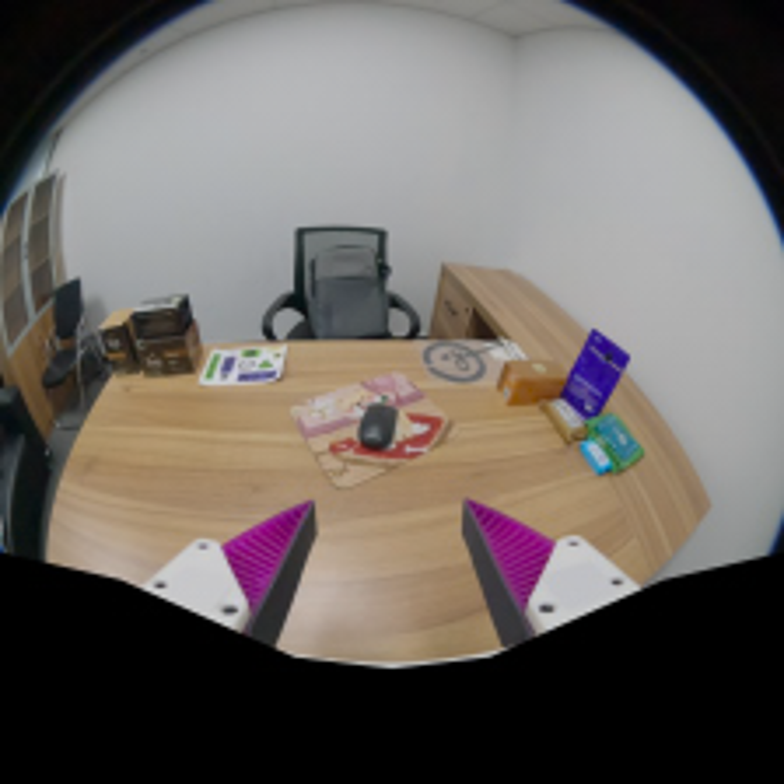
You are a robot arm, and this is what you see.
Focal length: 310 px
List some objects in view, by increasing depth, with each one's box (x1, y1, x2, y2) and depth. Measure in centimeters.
black computer mouse: [357, 402, 399, 452], 52.4 cm
blue packet: [581, 441, 612, 476], 53.3 cm
green packet: [584, 413, 644, 472], 54.1 cm
brown cardboard box: [136, 318, 203, 378], 54.1 cm
blue packet: [560, 329, 630, 420], 58.5 cm
brown cardboard box: [497, 360, 567, 406], 60.6 cm
black office chair: [262, 228, 420, 340], 120.2 cm
grey backpack: [304, 245, 388, 340], 121.5 cm

